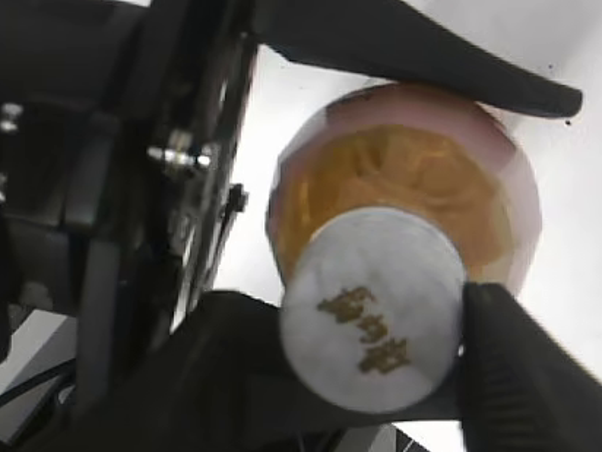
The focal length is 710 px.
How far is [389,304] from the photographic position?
0.11 meters

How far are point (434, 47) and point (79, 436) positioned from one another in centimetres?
9.8

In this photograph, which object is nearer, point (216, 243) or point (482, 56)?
point (482, 56)

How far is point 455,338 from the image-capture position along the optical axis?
110 mm

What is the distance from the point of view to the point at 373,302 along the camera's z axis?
0.354 feet

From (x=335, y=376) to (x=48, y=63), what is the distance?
74 millimetres

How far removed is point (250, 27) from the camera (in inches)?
5.76

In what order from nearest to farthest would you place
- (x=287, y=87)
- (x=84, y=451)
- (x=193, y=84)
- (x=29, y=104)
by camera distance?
1. (x=84, y=451)
2. (x=29, y=104)
3. (x=193, y=84)
4. (x=287, y=87)

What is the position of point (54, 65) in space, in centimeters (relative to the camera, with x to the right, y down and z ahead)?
(-4.3, -2.8, 13.0)

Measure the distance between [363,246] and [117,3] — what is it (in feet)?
0.23

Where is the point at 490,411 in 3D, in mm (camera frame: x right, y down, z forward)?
(26, 26, 99)

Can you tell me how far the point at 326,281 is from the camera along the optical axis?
0.11 m

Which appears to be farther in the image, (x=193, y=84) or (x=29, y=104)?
(x=193, y=84)

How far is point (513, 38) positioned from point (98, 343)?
0.22m

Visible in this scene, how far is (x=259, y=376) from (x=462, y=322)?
2.18 inches

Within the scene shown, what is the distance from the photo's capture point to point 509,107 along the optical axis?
5.86 inches

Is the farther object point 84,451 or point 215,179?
point 215,179

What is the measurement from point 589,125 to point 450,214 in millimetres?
189

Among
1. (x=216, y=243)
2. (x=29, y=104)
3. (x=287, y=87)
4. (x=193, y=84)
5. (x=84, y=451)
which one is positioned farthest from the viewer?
(x=287, y=87)

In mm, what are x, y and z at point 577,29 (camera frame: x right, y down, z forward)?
(117, -82, 292)

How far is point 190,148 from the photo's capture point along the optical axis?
0.13m

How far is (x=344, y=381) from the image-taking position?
4.42 inches

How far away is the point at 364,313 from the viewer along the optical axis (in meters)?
0.11
